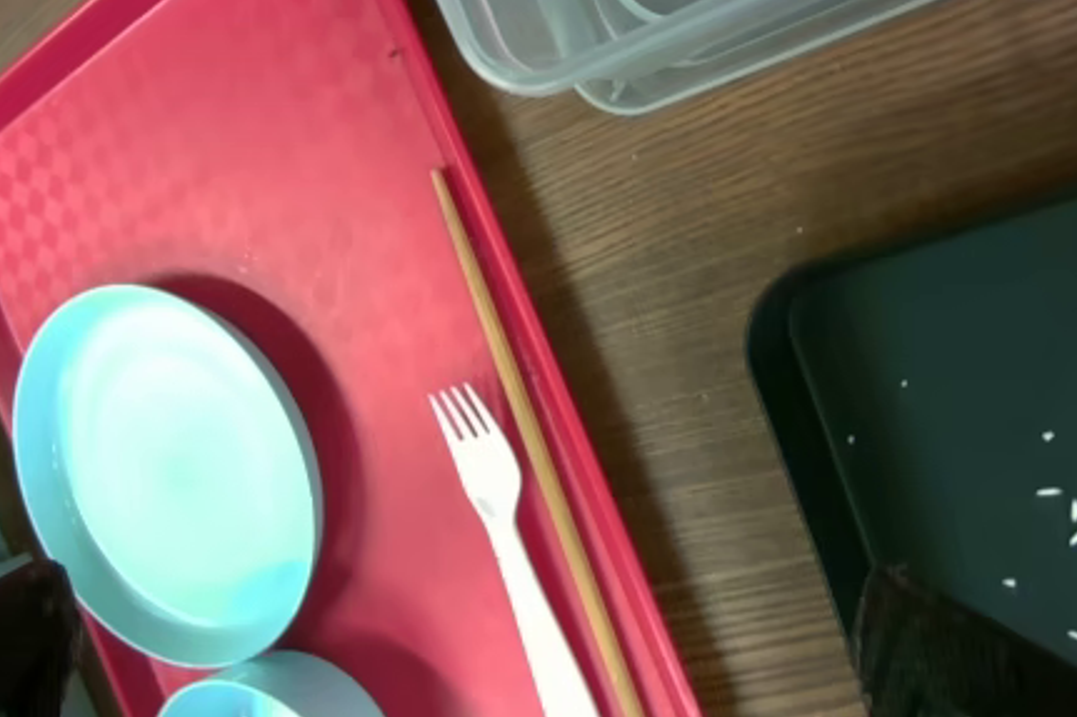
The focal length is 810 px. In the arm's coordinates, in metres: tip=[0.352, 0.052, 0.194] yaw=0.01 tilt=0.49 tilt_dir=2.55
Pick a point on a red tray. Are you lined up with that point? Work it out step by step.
Red tray: at (198, 153)
Going straight down, the gripper lands at: (705, 321)
Error right in the picture ~ -0.218 m
Error up in the picture ~ 0.058 m
Picture right, in the arm's axes = (cos(yaw), sin(yaw)) = (cos(0.01), sin(0.01)) = (1.000, 0.010)
Picture up, in the arm's axes = (-sin(yaw), cos(yaw)) = (-0.010, 1.000)
Move = error right * picture right + error up * picture up = -0.218 * (1.000, 0.010) + 0.058 * (-0.010, 1.000) = (-0.219, 0.056) m
New position = tip + move = (0.352, 0.052) + (-0.219, 0.056) = (0.133, 0.108) m
Distance to move = sqrt((-0.219)**2 + 0.056**2) = 0.226 m
Lined up (within 0.02 m)? 0.226 >= 0.02, so no
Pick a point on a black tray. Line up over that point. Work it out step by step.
Black tray: at (948, 346)
Going straight down, the gripper lands at: (705, 321)
Error right in the picture ~ 0.073 m
Error up in the picture ~ -0.001 m
Picture right, in the arm's axes = (cos(yaw), sin(yaw)) = (cos(0.01), sin(0.01)) = (1.000, 0.010)
Picture up, in the arm's axes = (-sin(yaw), cos(yaw)) = (-0.010, 1.000)
Move = error right * picture right + error up * picture up = 0.073 * (1.000, 0.010) + (-0.001) * (-0.010, 1.000) = (0.073, 0.000) m
New position = tip + move = (0.352, 0.052) + (0.073, 0.000) = (0.425, 0.052) m
Distance to move = sqrt(0.073**2 + 0.000**2) = 0.073 m
Lined up before the move (within 0.02 m)? 0.073 >= 0.02, so no
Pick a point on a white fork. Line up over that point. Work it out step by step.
White fork: at (481, 448)
Going straight down, the gripper lands at: (705, 321)
Error right in the picture ~ -0.081 m
Error up in the picture ~ -0.055 m
Picture right, in the arm's axes = (cos(yaw), sin(yaw)) = (cos(0.01), sin(0.01)) = (1.000, 0.010)
Picture up, in the arm's axes = (-sin(yaw), cos(yaw)) = (-0.010, 1.000)
Move = error right * picture right + error up * picture up = -0.081 * (1.000, 0.010) + (-0.055) * (-0.010, 1.000) = (-0.080, -0.056) m
New position = tip + move = (0.352, 0.052) + (-0.080, -0.056) = (0.272, -0.004) m
Distance to move = sqrt((-0.080)**2 + (-0.056)**2) = 0.098 m
Lined up before the move (within 0.02 m)? 0.098 >= 0.02, so no
